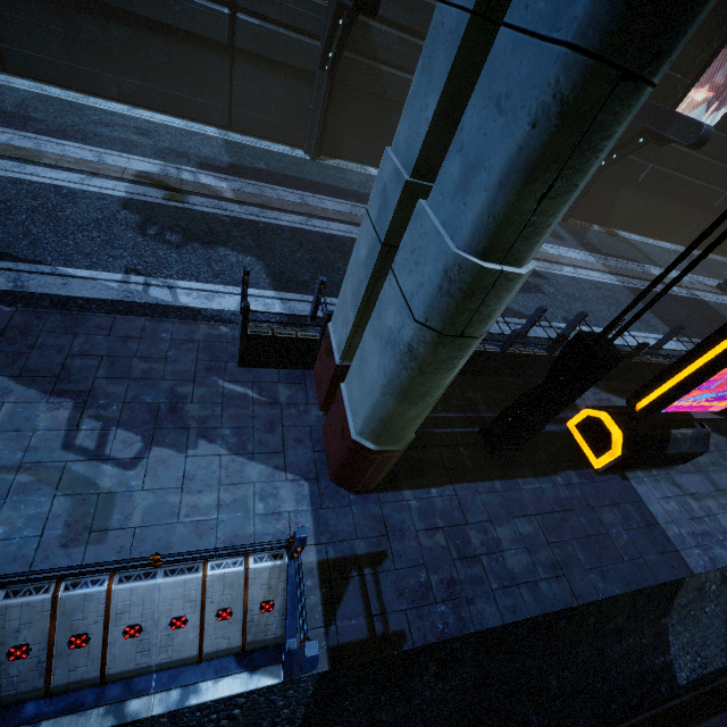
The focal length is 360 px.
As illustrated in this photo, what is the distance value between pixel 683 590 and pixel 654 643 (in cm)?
97

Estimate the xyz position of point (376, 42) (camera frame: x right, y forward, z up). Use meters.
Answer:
(0.41, 11.41, 10.08)

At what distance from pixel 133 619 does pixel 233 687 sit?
115 cm

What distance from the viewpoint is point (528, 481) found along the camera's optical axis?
19.9ft

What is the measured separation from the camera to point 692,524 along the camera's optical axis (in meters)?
6.51

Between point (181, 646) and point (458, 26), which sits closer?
point (458, 26)

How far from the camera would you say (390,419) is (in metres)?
3.76

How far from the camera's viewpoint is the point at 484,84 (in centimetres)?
231

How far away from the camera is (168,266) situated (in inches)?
275

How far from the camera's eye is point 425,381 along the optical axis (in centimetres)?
334

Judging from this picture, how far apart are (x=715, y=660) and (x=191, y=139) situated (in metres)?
17.0

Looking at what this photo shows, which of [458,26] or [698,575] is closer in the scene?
[458,26]

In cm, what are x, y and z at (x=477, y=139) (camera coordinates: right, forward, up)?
(74, 236, 145)

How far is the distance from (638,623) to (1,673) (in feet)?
25.4

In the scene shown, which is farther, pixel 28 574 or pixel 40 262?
pixel 40 262

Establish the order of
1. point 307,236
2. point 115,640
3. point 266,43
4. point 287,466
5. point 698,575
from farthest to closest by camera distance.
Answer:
1. point 266,43
2. point 307,236
3. point 698,575
4. point 287,466
5. point 115,640

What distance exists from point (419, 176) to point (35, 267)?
652 cm

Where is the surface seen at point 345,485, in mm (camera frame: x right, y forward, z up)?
(-233, 4812, -1617)

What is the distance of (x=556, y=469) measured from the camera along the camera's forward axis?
641 cm

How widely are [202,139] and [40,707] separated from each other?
1317 cm

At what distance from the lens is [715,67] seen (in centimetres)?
1425

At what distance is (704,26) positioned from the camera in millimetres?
13117

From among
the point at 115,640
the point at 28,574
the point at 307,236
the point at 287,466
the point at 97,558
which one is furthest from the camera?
the point at 307,236
